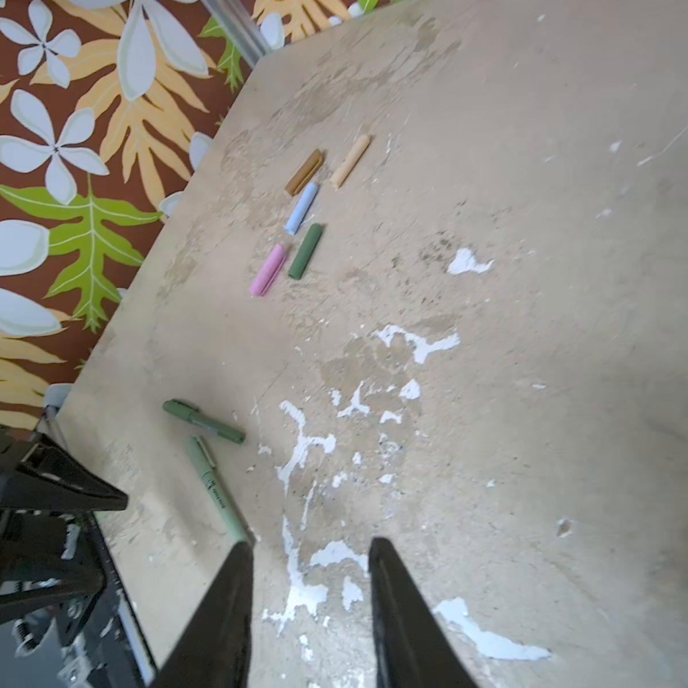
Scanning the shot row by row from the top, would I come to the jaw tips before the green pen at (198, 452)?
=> No.
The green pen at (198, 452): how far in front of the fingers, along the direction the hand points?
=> I'd say 22.8 cm.
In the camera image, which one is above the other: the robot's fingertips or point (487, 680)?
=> The robot's fingertips appear above point (487, 680) in the camera image.
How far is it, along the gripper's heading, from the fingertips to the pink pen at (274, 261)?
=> The pink pen at (274, 261): 34.4 cm.
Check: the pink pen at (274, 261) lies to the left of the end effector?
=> yes
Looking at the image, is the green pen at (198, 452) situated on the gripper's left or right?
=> Confirmed: left.
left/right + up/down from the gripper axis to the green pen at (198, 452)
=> It's 10.0 cm left and 17.0 cm down.
